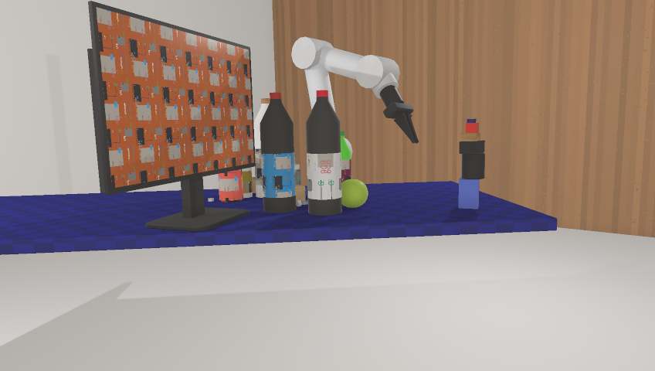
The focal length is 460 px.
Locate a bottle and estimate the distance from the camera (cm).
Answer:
[277, 158], 117.5 cm

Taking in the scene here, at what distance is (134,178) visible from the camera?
91.0cm

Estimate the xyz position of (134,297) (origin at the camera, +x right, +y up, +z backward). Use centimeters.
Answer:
(-105.0, -60.8, -249.0)

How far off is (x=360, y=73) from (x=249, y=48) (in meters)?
0.34

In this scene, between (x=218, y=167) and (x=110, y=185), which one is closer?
(x=110, y=185)

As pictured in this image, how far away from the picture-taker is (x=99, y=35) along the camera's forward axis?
0.82 meters

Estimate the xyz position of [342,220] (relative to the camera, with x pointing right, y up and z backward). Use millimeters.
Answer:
(36, -83, -1083)

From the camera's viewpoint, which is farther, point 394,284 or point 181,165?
point 394,284

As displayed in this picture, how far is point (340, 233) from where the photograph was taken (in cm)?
101.9

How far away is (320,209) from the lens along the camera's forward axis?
1.15m

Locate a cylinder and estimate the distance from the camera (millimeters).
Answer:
(473, 166), 1178 millimeters

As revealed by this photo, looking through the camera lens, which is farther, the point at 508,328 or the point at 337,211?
the point at 508,328

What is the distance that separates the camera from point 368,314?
7.211ft

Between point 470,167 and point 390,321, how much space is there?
114.9 centimetres

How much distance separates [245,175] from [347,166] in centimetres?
33.7

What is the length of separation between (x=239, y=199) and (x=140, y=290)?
1.54 m

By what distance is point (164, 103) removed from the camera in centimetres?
98.9

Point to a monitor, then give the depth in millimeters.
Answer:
[171,110], 1009 millimeters

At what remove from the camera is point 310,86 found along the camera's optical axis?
1460 mm

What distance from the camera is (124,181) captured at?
0.89m
